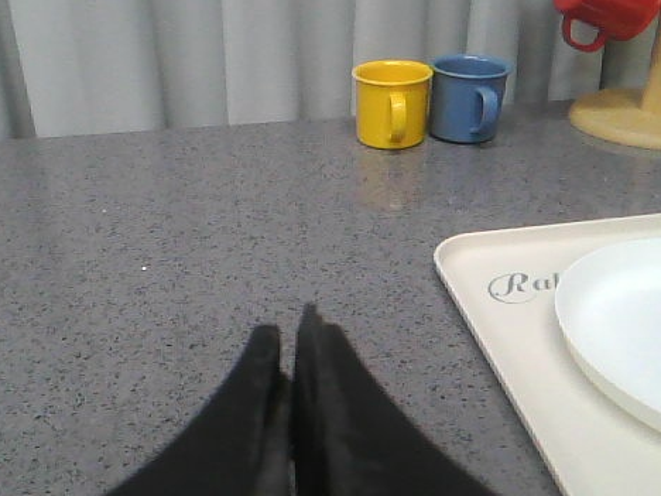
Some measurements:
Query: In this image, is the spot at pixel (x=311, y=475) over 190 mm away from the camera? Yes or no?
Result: No
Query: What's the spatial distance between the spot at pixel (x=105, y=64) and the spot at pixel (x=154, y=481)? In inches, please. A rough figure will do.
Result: 26 in
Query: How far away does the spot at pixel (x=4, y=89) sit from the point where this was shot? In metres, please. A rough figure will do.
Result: 0.69 m
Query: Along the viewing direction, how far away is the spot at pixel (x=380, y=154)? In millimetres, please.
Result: 653 mm
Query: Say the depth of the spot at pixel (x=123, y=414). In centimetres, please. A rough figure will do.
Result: 36 cm
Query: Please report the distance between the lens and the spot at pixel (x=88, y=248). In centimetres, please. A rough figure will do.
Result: 51 cm
